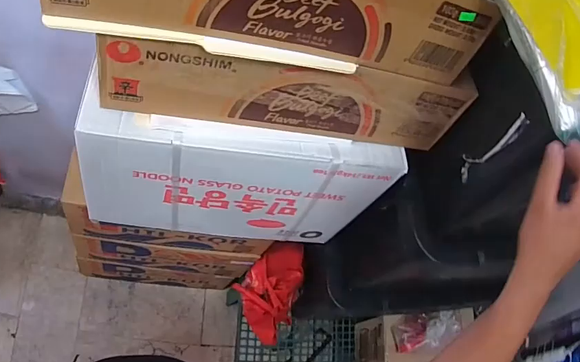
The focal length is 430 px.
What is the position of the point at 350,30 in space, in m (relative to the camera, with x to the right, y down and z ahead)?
(0.073, -0.160, 0.446)

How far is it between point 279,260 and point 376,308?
294mm

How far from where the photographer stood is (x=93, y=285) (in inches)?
49.98

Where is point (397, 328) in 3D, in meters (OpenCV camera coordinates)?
(0.335, 0.421, 1.157)

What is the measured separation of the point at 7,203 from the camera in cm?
125.4

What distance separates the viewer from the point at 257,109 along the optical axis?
0.56 meters

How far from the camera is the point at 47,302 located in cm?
118.5

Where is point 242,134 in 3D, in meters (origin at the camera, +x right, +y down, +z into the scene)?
(-0.065, -0.064, 0.581)

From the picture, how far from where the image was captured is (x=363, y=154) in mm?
645

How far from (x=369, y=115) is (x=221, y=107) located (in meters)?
0.21

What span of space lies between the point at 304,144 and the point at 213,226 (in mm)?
294

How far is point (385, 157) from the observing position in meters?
0.66

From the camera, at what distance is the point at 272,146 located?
0.60 metres

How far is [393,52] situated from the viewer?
1.589ft

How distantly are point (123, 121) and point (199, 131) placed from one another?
10.5 cm

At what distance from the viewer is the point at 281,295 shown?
1.03 meters
